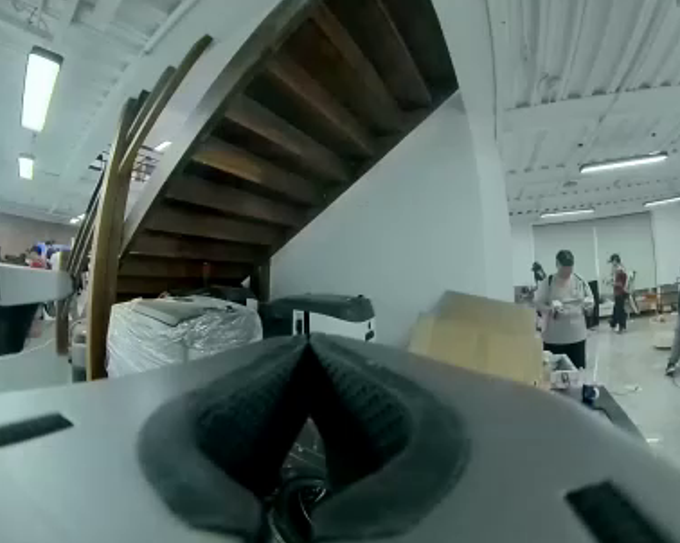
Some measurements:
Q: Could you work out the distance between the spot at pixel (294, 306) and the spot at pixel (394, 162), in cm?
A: Around 121.0cm.
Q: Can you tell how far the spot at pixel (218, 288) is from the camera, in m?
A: It's roughly 1.935m from the lens.
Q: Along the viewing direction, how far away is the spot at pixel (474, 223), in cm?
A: I'd say 167.4cm.
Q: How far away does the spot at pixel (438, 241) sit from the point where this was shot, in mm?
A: Roughly 1774mm.
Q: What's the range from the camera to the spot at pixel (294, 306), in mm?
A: It's 1645mm away.
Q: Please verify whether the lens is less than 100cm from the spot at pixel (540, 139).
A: no
